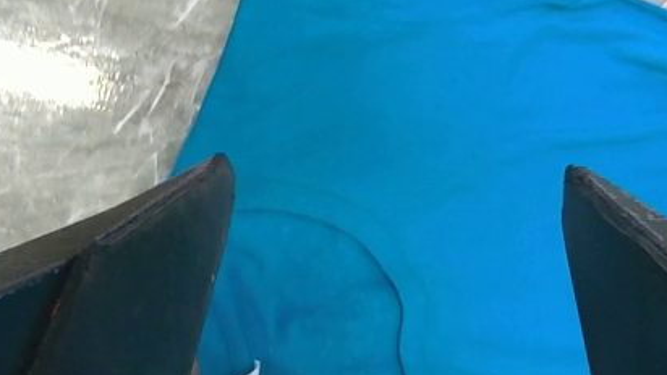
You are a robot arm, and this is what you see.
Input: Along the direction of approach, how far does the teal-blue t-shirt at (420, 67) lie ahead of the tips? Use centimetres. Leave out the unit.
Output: 16.7
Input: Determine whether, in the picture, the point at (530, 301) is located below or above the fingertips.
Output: below
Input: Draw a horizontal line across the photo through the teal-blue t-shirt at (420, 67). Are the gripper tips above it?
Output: no
